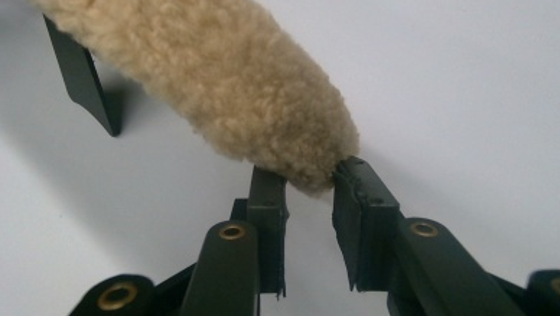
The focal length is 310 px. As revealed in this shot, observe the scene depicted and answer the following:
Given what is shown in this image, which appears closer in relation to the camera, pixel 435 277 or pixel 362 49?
pixel 435 277

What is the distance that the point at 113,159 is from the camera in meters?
0.18

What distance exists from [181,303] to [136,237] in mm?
117

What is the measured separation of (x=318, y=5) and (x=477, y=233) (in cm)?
18.0

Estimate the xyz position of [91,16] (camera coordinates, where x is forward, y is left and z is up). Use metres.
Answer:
(0.064, 0.038, 0.029)

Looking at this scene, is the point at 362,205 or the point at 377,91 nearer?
the point at 362,205

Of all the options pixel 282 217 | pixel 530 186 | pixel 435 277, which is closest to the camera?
pixel 435 277

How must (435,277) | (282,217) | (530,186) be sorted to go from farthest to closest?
(530,186) > (282,217) > (435,277)

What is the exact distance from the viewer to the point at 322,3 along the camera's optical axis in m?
0.23

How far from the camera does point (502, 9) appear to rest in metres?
0.22

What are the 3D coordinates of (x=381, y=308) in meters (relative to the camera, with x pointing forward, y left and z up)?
(0.146, -0.048, -0.071)

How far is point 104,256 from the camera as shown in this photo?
16.2 cm

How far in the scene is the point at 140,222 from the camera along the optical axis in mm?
169

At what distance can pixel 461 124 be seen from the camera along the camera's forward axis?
0.18 m

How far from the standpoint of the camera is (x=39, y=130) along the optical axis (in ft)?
0.64

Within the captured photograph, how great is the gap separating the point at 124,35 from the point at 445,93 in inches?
7.32

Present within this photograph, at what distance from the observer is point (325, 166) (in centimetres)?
9.2

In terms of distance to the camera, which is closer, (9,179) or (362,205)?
(362,205)

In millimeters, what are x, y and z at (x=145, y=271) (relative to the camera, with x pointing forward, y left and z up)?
(158, 68, -58)

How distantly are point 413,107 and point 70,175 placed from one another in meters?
0.21

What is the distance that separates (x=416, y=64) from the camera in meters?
0.20

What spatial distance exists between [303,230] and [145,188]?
0.09 metres

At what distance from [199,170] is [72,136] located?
0.09 meters
